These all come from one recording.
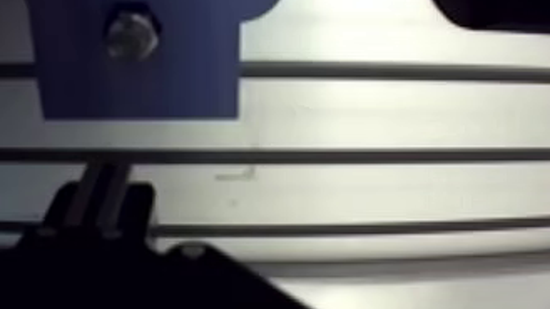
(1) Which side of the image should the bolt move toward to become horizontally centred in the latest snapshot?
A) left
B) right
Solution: B)
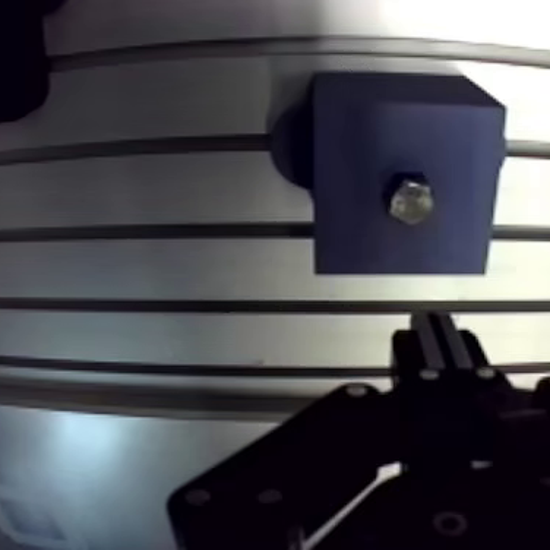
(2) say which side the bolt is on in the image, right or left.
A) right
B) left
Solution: A)
